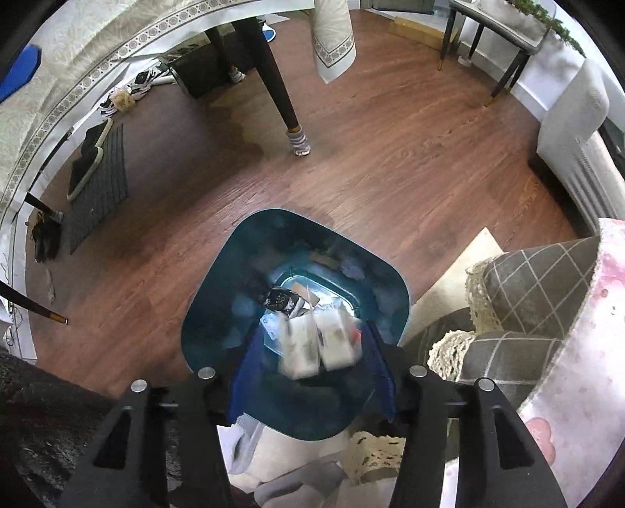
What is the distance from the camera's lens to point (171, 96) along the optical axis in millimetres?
757

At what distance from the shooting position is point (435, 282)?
521 millimetres

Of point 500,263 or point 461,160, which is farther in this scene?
point 461,160

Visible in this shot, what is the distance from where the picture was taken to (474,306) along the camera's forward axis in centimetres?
23.9

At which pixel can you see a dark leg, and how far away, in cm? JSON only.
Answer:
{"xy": [281, 98], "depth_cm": 43.2}

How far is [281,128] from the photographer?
0.650 meters

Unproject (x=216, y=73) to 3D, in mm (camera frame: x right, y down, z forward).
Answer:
(-378, -750, 668)

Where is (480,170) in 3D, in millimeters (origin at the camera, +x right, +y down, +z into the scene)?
(547, -303, 594)

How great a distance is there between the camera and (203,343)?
280 millimetres

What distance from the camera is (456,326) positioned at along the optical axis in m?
0.362

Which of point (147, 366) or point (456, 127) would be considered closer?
point (147, 366)

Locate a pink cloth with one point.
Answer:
(578, 352)

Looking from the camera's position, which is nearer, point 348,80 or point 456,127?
point 456,127

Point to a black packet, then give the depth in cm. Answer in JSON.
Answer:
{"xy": [281, 301], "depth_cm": 48.7}

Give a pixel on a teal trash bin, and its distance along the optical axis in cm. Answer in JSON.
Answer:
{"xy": [219, 274], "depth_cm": 27.6}

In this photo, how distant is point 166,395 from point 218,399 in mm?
21

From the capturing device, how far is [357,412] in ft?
0.720

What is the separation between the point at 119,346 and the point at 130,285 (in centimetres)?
19.7

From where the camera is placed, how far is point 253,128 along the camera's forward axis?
656mm

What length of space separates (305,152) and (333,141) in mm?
96

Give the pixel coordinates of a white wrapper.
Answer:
[338, 340]

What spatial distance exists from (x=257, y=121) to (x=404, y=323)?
28.68 inches
